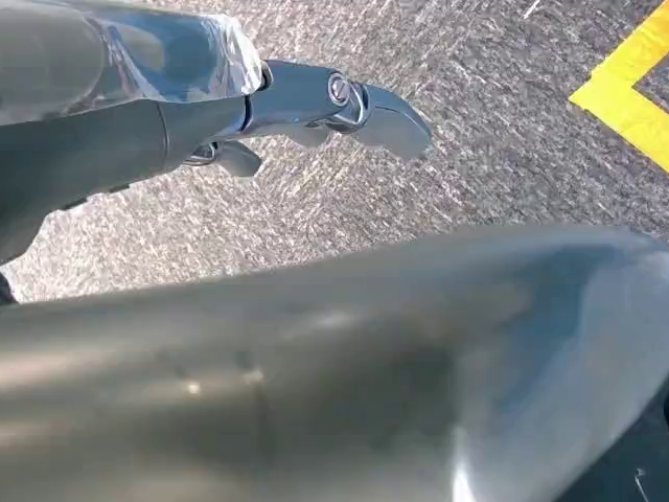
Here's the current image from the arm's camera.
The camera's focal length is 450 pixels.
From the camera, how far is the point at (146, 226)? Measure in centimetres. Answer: 86.5
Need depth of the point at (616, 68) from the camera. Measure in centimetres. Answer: 48.1
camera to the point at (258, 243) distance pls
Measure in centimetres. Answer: 72.2
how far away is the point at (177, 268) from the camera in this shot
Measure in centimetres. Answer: 81.9
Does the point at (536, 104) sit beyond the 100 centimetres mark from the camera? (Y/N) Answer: N
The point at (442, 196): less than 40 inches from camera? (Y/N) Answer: Y
